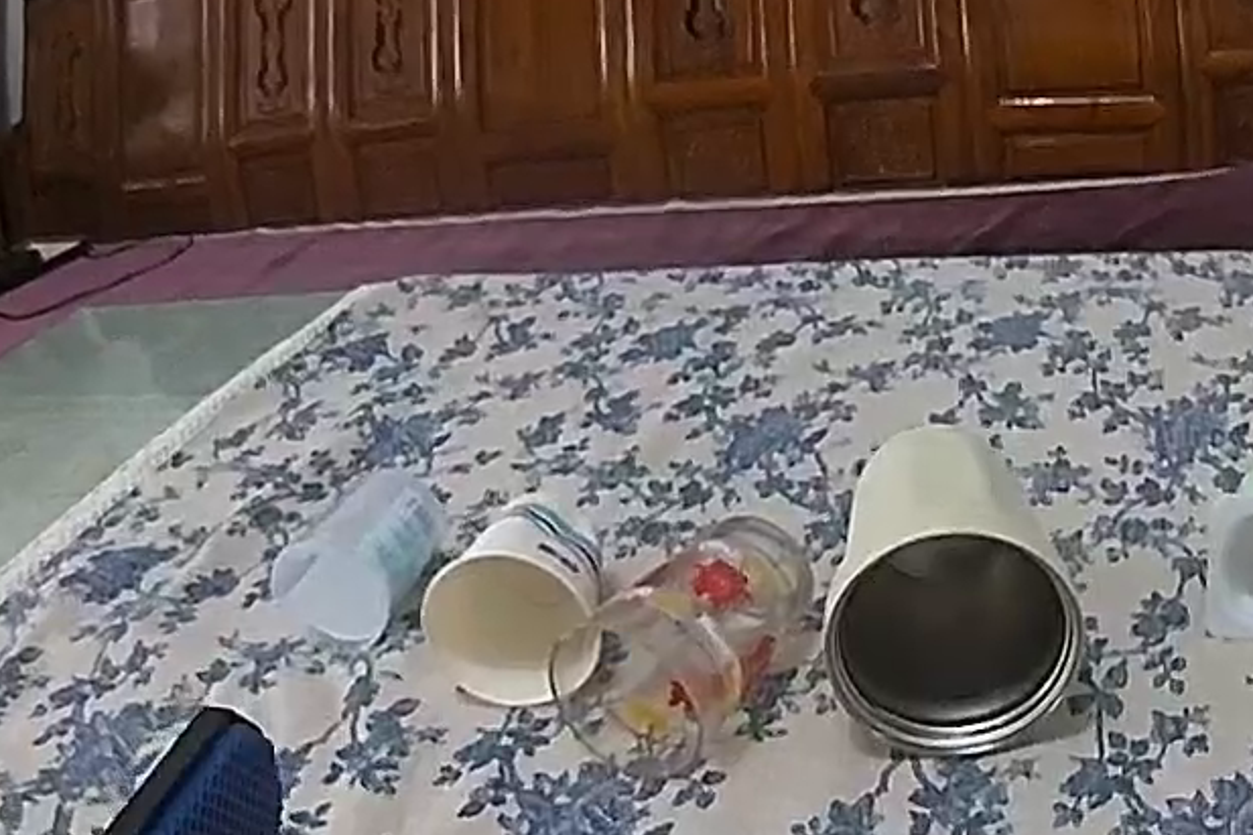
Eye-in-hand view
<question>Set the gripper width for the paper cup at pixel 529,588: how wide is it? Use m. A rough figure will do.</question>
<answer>Maybe 0.06 metres.</answer>
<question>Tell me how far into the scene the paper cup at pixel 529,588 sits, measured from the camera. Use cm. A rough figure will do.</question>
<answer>Roughly 48 centimetres from the viewpoint.</answer>
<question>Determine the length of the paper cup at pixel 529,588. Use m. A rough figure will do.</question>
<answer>Estimated 0.09 metres.</answer>
